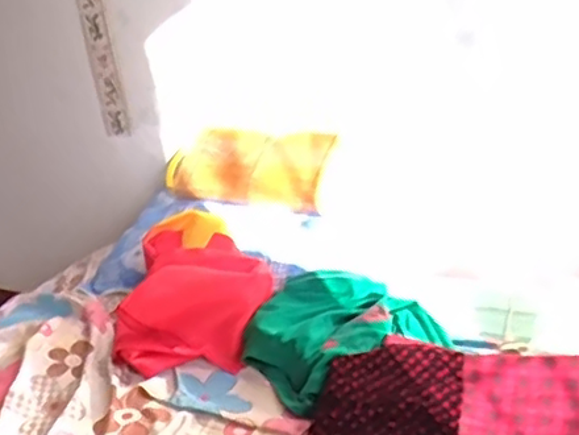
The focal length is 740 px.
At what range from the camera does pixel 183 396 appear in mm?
1052

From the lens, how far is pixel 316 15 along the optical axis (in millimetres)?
1330

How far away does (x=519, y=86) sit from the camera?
3.967ft

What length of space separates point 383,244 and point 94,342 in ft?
2.455

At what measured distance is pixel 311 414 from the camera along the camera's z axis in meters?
0.977

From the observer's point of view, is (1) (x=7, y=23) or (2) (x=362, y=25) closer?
(2) (x=362, y=25)

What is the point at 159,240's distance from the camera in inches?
49.22

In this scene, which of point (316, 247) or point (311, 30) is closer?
point (311, 30)

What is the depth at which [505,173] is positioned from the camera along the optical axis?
143.1 cm

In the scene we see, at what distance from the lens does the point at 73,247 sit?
5.946 feet

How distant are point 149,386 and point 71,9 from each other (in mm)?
776

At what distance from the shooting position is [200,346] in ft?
3.706

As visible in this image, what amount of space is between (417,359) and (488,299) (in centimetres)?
41.9

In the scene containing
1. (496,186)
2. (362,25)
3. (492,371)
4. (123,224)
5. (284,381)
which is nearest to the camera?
(492,371)

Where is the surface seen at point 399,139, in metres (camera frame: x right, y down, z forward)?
(0.226, -0.161, 1.515)

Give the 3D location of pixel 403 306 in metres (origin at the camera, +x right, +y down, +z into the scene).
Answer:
(0.166, 0.130, 1.074)

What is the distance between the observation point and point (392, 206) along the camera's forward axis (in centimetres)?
161.0

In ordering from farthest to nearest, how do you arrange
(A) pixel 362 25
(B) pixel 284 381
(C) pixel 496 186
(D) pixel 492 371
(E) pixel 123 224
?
(E) pixel 123 224 → (C) pixel 496 186 → (A) pixel 362 25 → (B) pixel 284 381 → (D) pixel 492 371

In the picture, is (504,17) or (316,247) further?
(316,247)

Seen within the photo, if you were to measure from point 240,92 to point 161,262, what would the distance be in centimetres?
44.8

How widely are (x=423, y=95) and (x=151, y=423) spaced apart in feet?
2.602

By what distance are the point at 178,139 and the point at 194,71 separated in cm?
15.1

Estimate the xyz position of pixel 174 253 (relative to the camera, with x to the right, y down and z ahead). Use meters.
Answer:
(-0.185, 0.058, 1.181)
